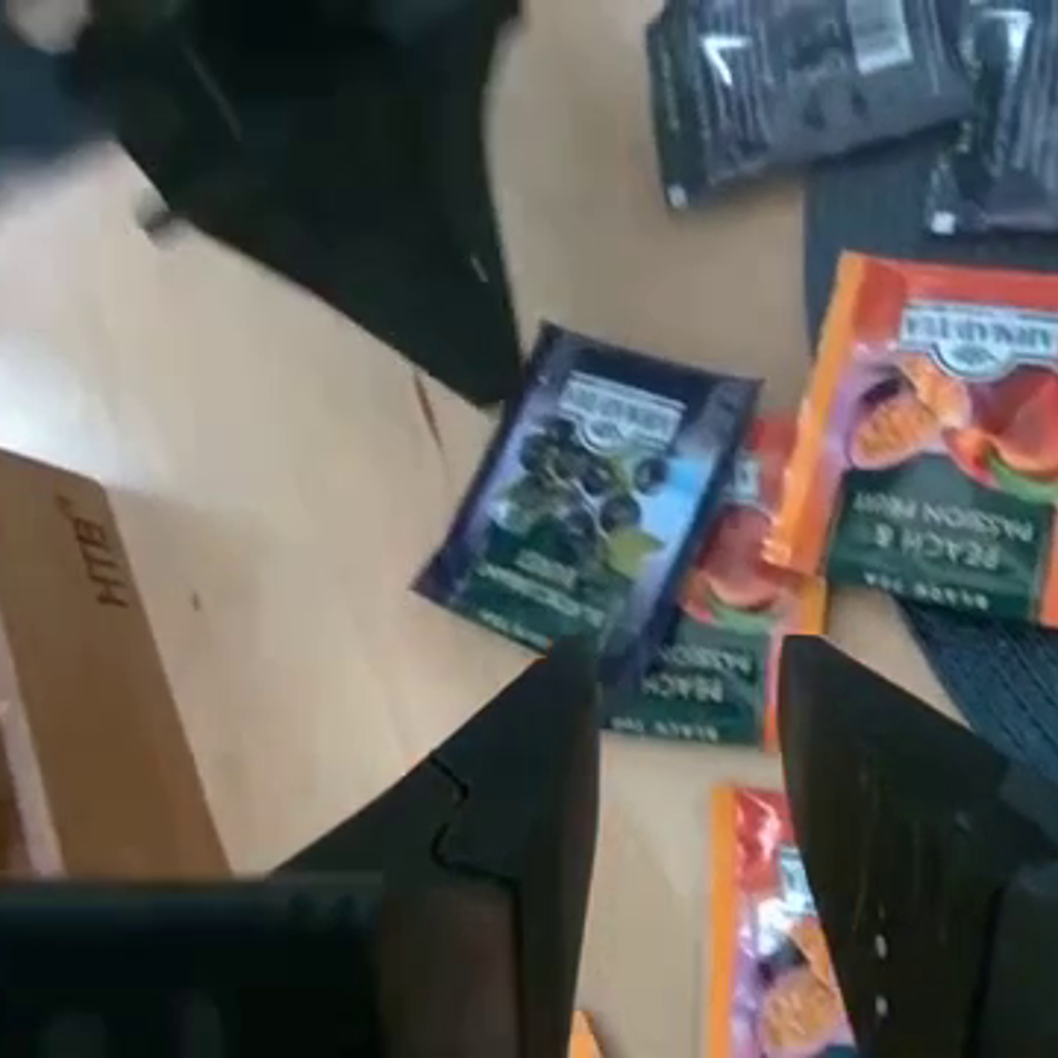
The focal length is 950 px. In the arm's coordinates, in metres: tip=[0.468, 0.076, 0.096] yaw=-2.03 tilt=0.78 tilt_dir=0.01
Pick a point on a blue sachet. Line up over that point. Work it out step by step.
Blue sachet: pixel (603, 501)
Going straight down, the gripper lands at: (863, 758)
Offset right in the picture ~ -0.052 m
Offset up in the picture ~ 0.060 m
Picture right, in the arm's axes = (cos(yaw), sin(yaw)) = (cos(-2.03), sin(-2.03)) = (-0.443, -0.896)
Picture up, in the arm's axes = (-sin(yaw), cos(yaw)) = (0.896, -0.443)
Move = offset right * picture right + offset up * picture up = -0.052 * (-0.443, -0.896) + 0.060 * (0.896, -0.443) = (0.077, 0.020) m
Target = tip + move = (0.468, 0.076) + (0.077, 0.020) = (0.545, 0.096) m
Length of the move = sqrt(0.077**2 + 0.020**2) = 0.080 m
Lined up already (within 0.02 m)? 0.080 >= 0.02, so no
